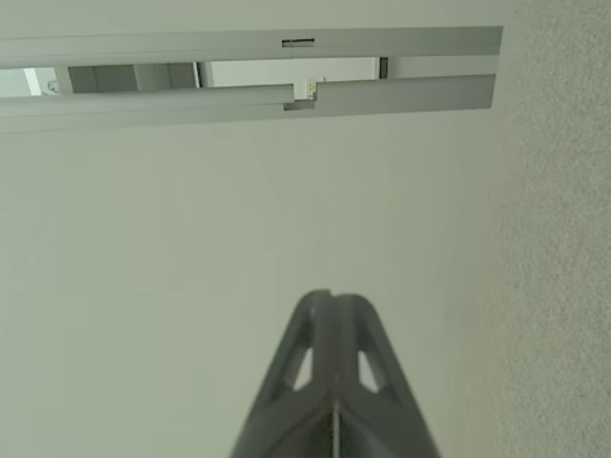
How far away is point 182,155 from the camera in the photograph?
63.8cm

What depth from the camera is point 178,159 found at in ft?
2.098

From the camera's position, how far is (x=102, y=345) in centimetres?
75.0

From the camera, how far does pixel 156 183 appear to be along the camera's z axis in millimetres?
651

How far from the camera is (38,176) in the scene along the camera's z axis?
0.639 meters

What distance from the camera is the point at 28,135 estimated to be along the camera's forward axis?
2.016ft

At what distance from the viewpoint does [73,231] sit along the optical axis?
66.9 cm

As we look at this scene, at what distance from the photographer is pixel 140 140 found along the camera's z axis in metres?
0.627

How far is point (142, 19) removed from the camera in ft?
1.836
